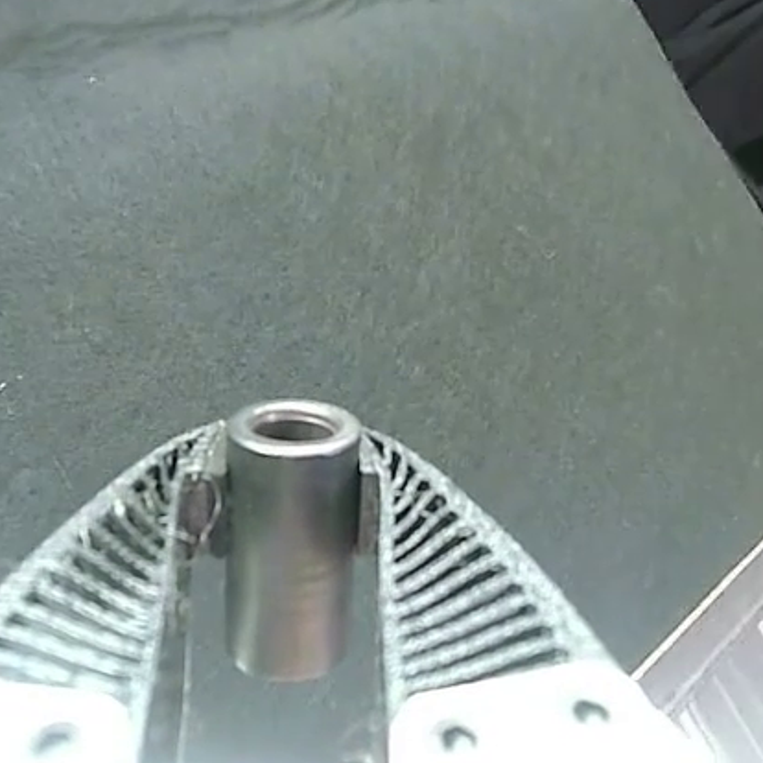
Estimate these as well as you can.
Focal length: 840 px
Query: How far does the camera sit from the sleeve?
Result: 124 mm.
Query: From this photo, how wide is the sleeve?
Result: 19 mm.
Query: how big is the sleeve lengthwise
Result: 43 mm.
